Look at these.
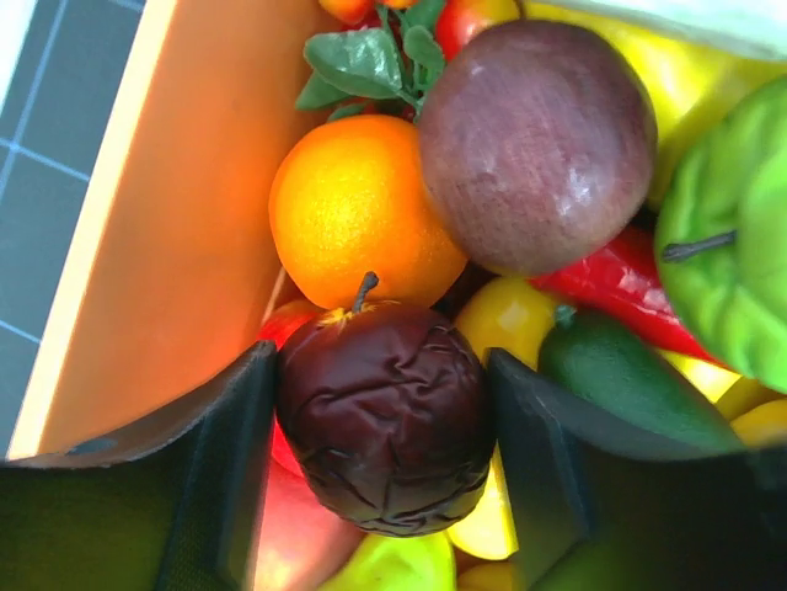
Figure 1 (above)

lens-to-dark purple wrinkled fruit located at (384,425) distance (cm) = 10.8
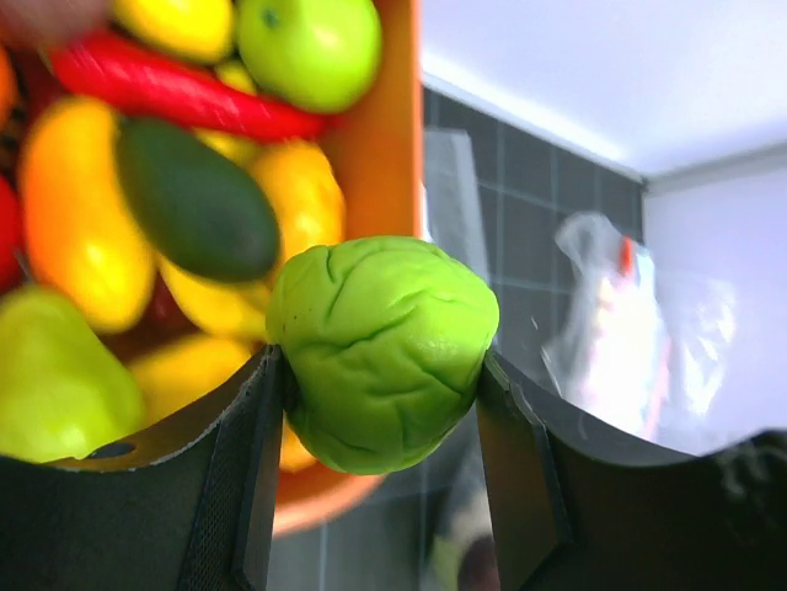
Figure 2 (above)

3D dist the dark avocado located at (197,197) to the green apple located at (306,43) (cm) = 10.1
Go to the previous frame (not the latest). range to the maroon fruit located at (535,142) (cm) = 10.4
